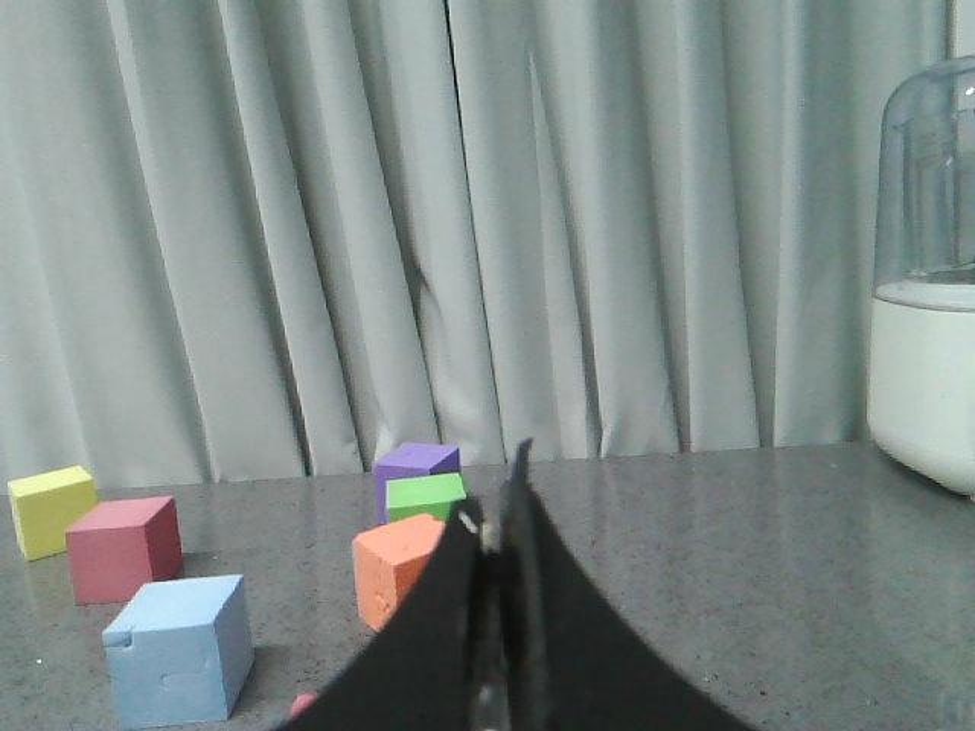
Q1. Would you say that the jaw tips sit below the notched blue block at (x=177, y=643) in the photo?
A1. No.

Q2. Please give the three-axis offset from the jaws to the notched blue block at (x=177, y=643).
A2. Left: 6.9in, then down: 9.1in, then forward: 9.4in.

